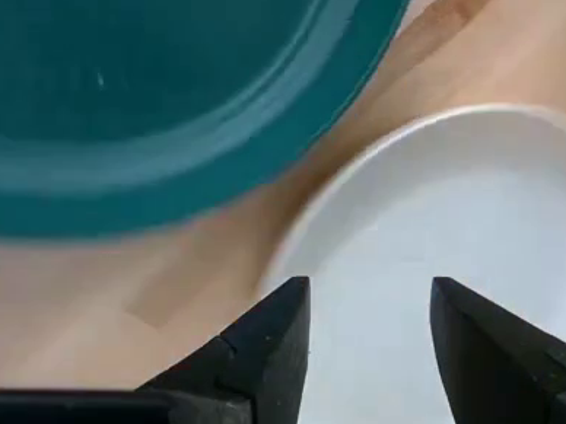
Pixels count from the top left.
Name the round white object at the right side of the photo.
A white plate
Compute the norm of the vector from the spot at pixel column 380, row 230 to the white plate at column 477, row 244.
54 mm.
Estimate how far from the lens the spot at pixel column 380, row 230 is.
201 mm.
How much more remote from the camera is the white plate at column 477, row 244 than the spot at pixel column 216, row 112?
51 mm.
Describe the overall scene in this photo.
Two round, dish-like objects, one teal and one white, sit on a light wooden surface, both cut off by the edges of the photo. The black jaws of a gripper reach in from the bottom, in front of the white one. The picture is somewhat blurry.
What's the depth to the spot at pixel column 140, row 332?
189 mm.
